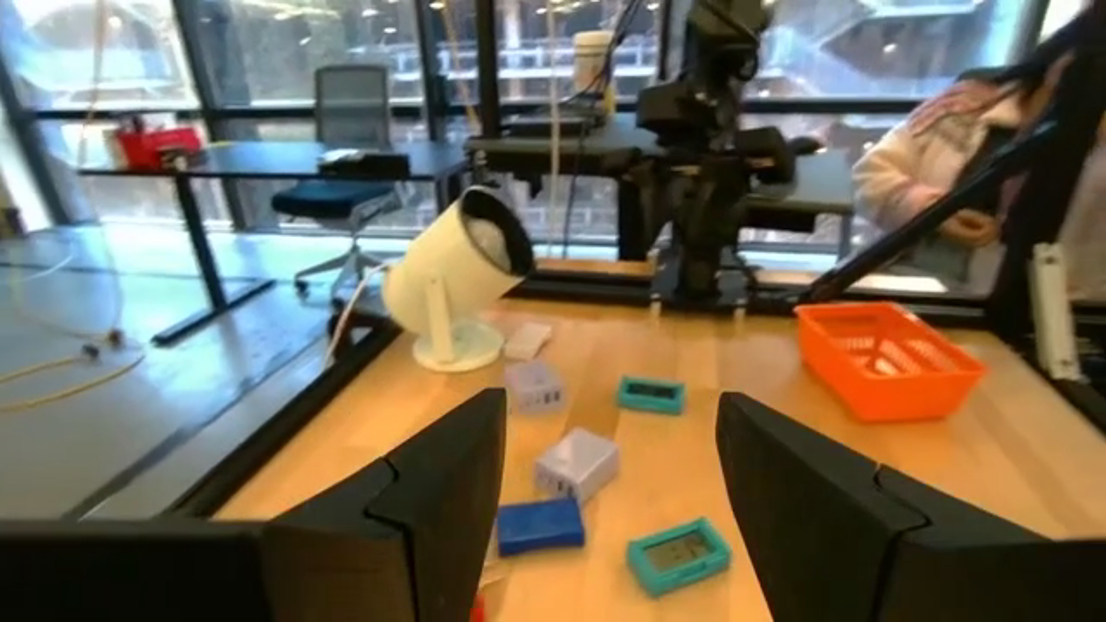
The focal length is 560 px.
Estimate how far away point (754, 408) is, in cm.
9.6
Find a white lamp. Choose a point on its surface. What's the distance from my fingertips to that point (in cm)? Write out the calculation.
Where the fingertips would meet: pixel (610, 414), depth ~ 11.0 cm
White lamp: pixel (467, 261), depth ~ 54.3 cm
Forward = object depth - fingertip depth = 54.3 - 11.0 = 43.3 cm
Right of the fingertips ~ -9.8 cm
Down from the fingertips ~ -7.2 cm
Total distance = sqrt(forward**2 + right**2 + down**2) = sqrt(43.3**2 + (-9.8)**2 + (-7.2)**2) = 45.0 cm
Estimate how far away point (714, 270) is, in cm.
72.2
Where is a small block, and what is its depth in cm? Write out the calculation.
Location: (536, 526)
Opposite edges: (536, 503), (542, 547)
Size in pixels = sqrt((542 - 536)**2 + (547 - 503)**2) = 44 px
Physical size ~ 3.2 cm
Distance = focal length * physical size / size in pixels = 560 * 3.2 / 44 = 40.7 cm
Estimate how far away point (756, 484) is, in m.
0.089
